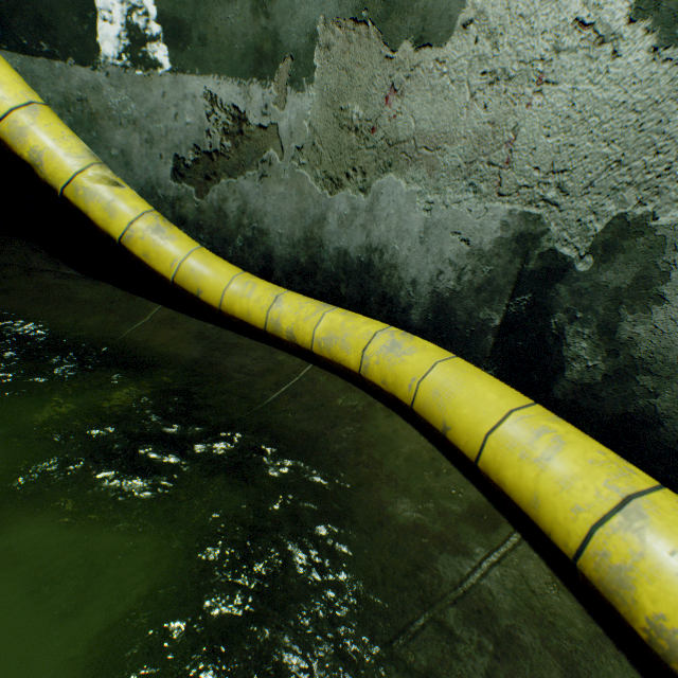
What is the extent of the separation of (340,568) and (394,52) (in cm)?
285

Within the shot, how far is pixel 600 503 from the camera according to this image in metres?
1.08

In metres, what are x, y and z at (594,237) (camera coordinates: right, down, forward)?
(1.10, -0.44, 1.46)

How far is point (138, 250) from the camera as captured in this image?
265 centimetres

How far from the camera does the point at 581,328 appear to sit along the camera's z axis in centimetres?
151

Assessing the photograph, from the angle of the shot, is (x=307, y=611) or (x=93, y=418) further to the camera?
(x=93, y=418)

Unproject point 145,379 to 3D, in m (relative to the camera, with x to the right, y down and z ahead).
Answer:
(-1.38, 0.29, 2.43)

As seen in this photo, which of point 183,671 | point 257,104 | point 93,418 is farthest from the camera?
point 257,104

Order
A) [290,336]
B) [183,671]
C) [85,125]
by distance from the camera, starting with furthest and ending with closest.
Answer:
[85,125] → [290,336] → [183,671]

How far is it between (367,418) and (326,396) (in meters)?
0.34

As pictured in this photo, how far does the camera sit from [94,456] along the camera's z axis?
190 cm

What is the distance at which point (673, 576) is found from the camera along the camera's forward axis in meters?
0.89

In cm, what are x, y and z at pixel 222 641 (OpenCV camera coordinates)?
(-38, 100, 112)

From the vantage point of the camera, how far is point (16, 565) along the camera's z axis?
133 cm

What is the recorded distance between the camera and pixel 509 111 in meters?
1.72

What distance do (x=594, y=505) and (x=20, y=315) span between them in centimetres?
405

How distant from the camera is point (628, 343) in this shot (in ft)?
4.43

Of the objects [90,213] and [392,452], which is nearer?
[392,452]

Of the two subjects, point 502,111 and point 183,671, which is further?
point 502,111

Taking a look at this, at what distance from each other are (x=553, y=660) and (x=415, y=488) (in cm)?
73

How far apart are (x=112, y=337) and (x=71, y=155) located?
1365 millimetres

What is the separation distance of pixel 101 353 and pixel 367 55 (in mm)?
2859

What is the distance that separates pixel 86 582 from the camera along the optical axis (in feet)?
4.33
